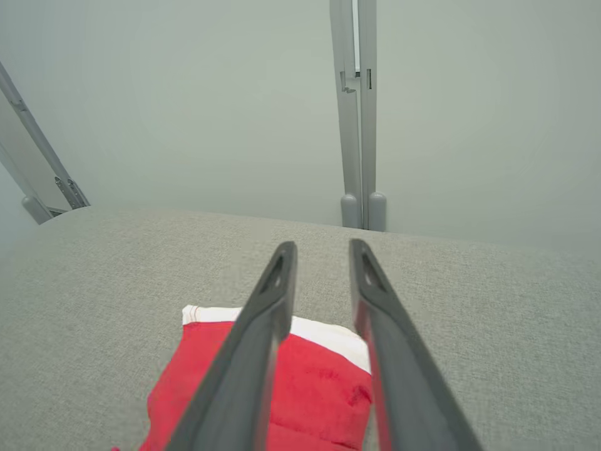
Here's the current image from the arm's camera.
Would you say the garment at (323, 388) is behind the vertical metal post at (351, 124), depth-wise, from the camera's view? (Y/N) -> N
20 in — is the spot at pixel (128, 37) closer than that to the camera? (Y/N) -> N
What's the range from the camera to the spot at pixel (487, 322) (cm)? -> approx. 27.4 cm
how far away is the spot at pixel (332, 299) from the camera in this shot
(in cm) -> approx. 31.6 cm
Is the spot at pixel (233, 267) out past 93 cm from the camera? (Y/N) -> N
